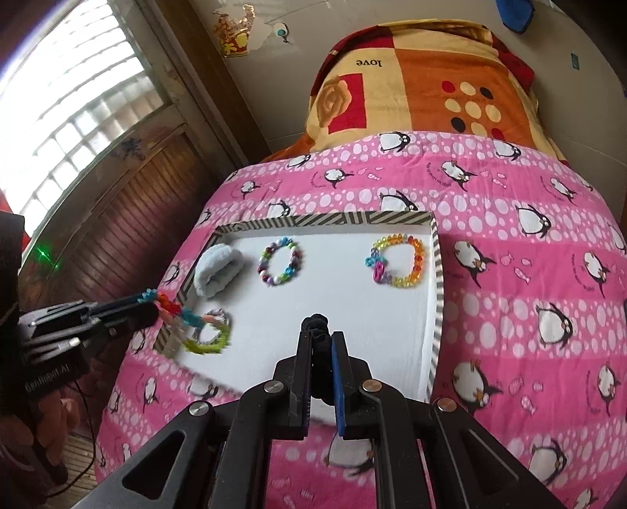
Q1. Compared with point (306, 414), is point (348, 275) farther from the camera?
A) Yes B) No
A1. A)

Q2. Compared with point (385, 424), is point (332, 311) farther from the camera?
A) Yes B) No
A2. A)

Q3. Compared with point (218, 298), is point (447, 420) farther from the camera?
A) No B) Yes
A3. A)

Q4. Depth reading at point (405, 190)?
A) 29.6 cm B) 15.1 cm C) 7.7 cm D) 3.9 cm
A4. A)

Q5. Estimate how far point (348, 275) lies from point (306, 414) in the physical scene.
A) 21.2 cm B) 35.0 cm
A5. A)

